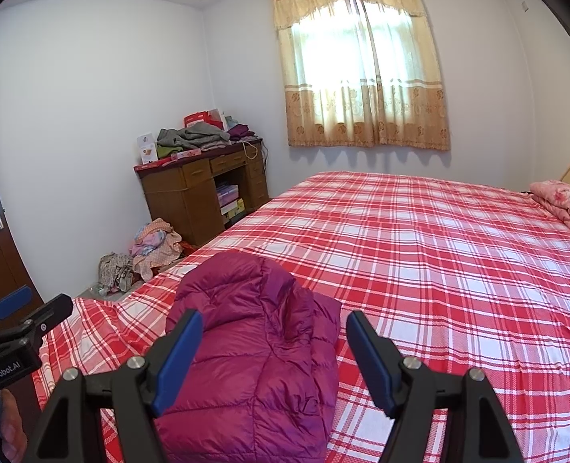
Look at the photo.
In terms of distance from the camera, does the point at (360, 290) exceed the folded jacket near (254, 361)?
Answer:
Yes
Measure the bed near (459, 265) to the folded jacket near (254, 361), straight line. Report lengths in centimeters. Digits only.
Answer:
50.0
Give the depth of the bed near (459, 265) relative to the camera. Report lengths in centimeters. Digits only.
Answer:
46.1
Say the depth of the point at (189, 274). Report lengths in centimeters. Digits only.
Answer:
36.6
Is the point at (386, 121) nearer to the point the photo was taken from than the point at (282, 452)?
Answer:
No
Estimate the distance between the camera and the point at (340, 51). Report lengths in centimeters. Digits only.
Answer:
170.8
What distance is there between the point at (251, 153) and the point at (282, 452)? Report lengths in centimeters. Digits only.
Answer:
238.3
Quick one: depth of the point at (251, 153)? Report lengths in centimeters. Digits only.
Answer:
230.7
